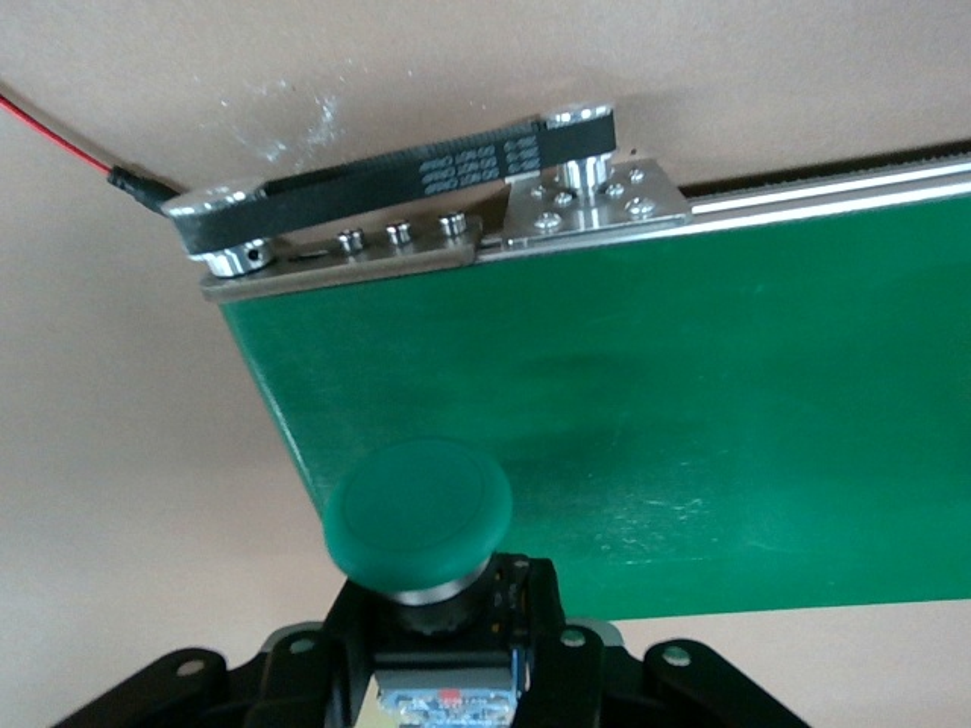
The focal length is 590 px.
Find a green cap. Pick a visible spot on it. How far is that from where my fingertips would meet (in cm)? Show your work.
Where the fingertips would meet: pixel (453, 592), depth ~ 16.4 cm
Green cap: pixel (419, 514), depth ~ 12.2 cm
Forward = object depth - fingertip depth = 12.2 - 16.4 = -4.2 cm
Right of the fingertips ~ -0.4 cm
Down from the fingertips ~ -3.2 cm
Distance = sqrt(forward**2 + right**2 + down**2) = sqrt((-4.2)**2 + (-0.4)**2 + (-3.2)**2) = 5.3 cm
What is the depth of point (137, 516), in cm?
31.2
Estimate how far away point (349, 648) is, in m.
0.12
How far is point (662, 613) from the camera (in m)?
0.21
